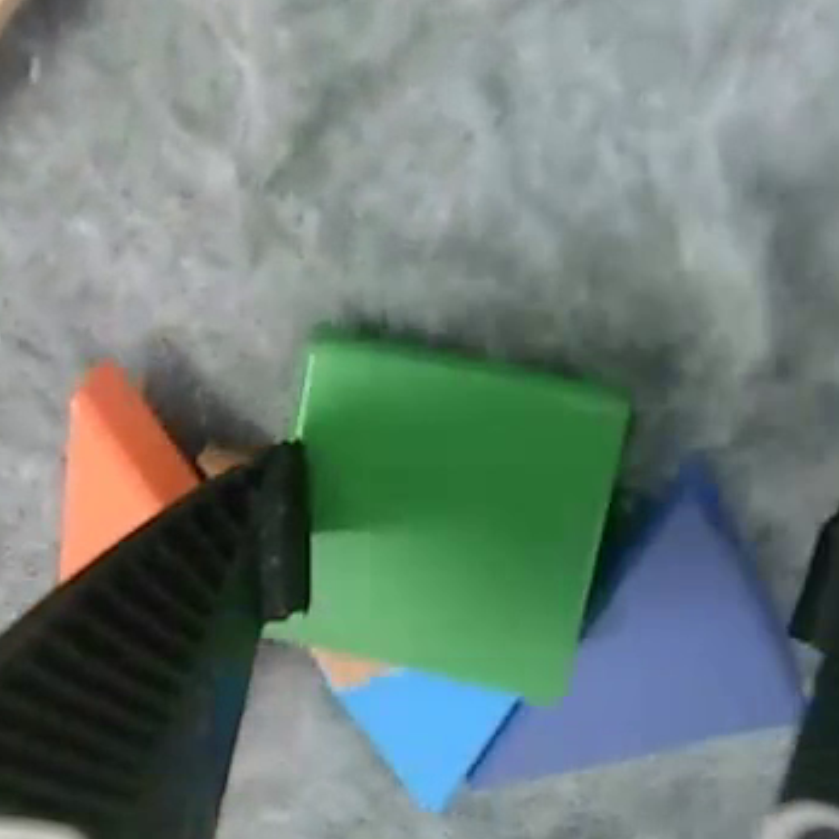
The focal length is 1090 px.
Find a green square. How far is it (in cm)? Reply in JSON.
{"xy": [458, 516], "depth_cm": 12.3}
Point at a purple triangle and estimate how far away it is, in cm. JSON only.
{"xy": [673, 663], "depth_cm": 13.3}
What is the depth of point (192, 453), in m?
0.136
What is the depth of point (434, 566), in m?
0.127
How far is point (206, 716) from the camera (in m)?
0.094
